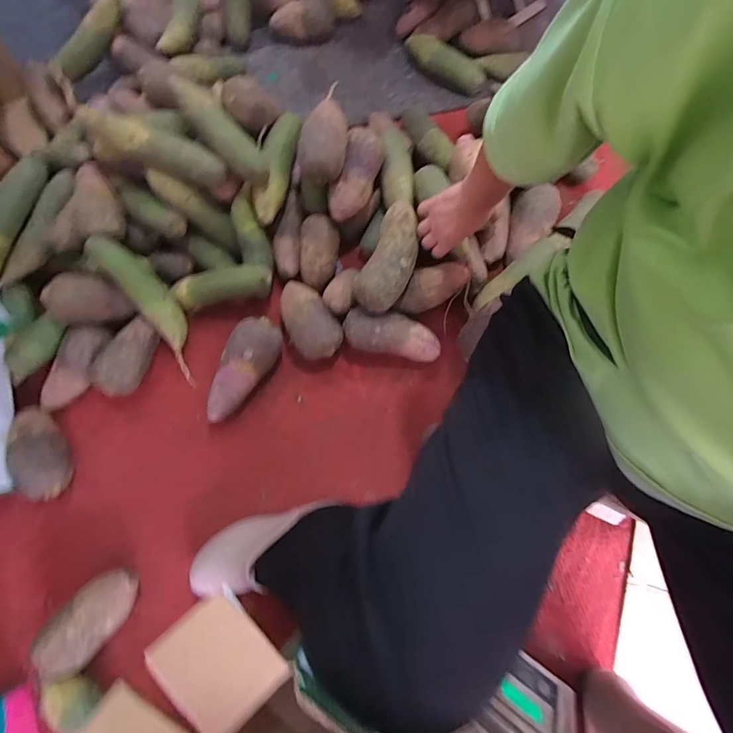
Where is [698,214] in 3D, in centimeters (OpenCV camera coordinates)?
(15.2, -7.0, 18.5)

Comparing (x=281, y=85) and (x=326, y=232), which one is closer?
(x=326, y=232)

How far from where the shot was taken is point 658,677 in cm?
50.1

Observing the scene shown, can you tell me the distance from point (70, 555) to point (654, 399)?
801mm

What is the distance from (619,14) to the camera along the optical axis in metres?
0.18

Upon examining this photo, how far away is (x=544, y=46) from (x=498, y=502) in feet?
1.05

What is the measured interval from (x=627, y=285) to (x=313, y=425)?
53.0 cm

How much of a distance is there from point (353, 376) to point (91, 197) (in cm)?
52.8

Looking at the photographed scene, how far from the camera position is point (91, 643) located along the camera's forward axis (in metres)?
0.55

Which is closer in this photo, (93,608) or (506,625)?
(506,625)

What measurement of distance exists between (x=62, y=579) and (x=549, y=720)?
28.44 inches

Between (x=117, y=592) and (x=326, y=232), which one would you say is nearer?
(x=117, y=592)

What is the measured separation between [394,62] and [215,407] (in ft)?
2.90

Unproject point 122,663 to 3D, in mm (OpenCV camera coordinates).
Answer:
(-343, 417, 567)

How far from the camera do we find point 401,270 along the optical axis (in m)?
0.63

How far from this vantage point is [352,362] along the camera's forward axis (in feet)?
2.38

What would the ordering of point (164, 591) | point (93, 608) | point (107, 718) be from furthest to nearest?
1. point (164, 591)
2. point (93, 608)
3. point (107, 718)

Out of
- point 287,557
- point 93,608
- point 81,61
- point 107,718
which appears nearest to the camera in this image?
point 107,718

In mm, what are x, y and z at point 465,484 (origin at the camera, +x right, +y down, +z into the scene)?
(85, 102, 347)

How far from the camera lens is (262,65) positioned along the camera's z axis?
0.93 metres

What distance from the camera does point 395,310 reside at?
0.67 metres

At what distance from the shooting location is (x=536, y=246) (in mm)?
717

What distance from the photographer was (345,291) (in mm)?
651
